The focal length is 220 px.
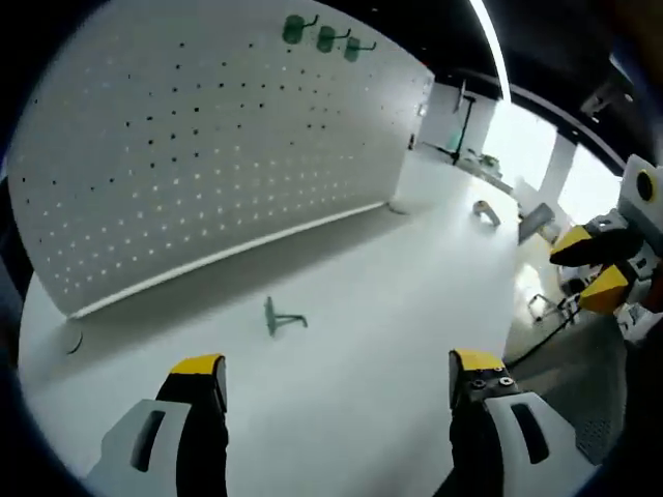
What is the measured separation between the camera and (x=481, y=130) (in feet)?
12.136

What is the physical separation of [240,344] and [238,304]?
5.3 cm

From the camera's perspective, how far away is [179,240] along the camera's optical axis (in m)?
0.228

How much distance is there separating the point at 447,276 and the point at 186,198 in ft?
1.332

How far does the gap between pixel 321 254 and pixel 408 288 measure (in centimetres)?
14.1

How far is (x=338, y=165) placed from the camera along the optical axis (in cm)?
35.2

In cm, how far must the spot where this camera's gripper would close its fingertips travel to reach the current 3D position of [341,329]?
11.9

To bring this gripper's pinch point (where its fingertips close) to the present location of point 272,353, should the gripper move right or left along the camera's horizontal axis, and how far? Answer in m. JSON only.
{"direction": "left", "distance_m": 0.059}

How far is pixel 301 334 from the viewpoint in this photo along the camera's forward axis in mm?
223

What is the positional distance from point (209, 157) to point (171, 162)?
0.046 m

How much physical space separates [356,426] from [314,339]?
103 mm

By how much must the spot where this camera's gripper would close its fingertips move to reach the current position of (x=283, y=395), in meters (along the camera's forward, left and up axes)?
(0.042, 0.044, -0.078)

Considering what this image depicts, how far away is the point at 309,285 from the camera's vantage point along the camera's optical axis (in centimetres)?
28.2

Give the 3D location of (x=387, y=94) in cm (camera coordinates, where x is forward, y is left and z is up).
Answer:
(32.0, -9.8, 29.2)

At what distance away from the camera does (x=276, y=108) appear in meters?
0.219

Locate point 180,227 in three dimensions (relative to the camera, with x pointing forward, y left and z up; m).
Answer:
(0.220, 0.187, 0.032)

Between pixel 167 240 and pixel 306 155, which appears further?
pixel 306 155

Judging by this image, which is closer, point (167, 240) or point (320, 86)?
point (167, 240)

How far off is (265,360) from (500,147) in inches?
223.33

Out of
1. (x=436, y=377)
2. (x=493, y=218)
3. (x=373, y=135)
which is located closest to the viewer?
(x=436, y=377)

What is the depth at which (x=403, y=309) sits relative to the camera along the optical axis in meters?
0.276

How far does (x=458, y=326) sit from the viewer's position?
0.857 feet

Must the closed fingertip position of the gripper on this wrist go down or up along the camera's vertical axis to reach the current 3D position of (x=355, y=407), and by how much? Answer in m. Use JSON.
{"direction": "down", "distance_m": 0.092}

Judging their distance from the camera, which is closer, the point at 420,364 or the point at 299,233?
the point at 420,364

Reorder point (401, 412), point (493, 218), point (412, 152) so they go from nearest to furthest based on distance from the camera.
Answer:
1. point (401, 412)
2. point (493, 218)
3. point (412, 152)

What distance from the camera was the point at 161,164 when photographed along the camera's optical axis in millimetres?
163

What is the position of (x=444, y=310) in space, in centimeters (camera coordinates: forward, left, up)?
(28.5, -16.0, -8.2)
